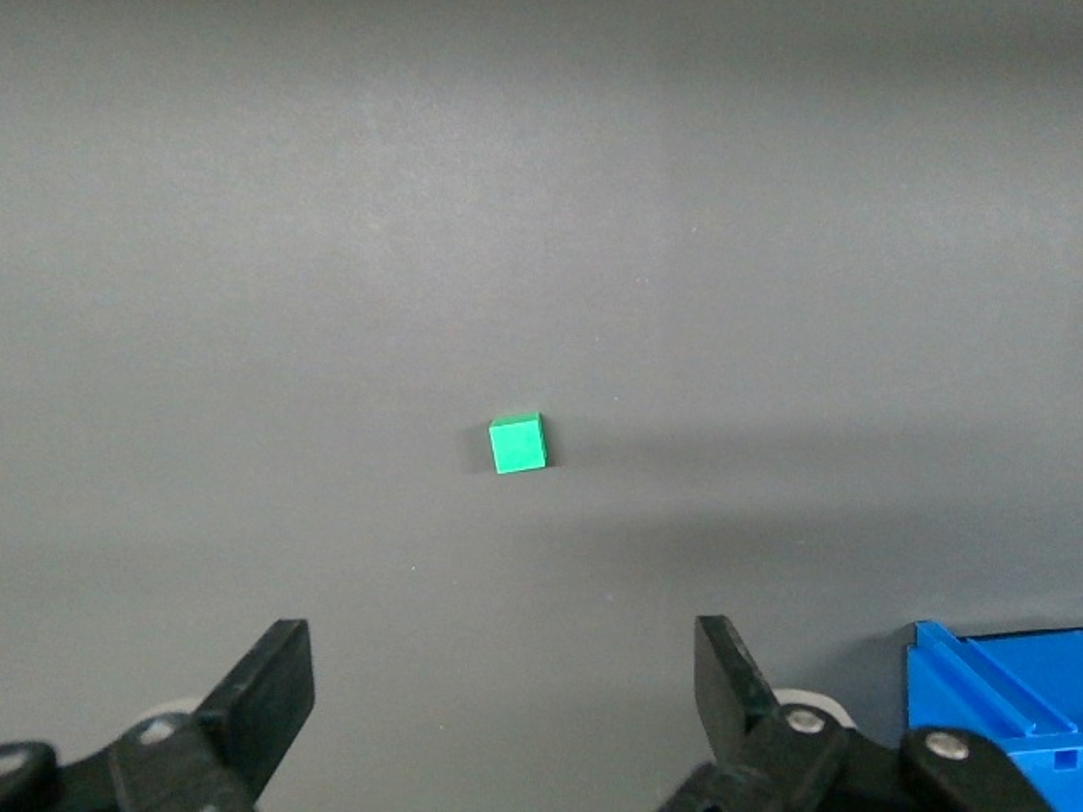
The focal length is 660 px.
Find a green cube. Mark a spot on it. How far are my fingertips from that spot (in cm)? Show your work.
Where the fingertips would meet: at (505, 661), depth ~ 16.4 cm
Green cube: at (516, 438), depth ~ 48.8 cm
Forward = object depth - fingertip depth = 48.8 - 16.4 = 32.4 cm
Right of the fingertips ~ -1.2 cm
Down from the fingertips ~ -4.3 cm
Distance = sqrt(forward**2 + right**2 + down**2) = sqrt(32.4**2 + (-1.2)**2 + (-4.3)**2) = 32.7 cm
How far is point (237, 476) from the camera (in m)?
0.52
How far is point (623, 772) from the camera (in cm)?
55.5
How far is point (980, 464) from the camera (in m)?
0.51
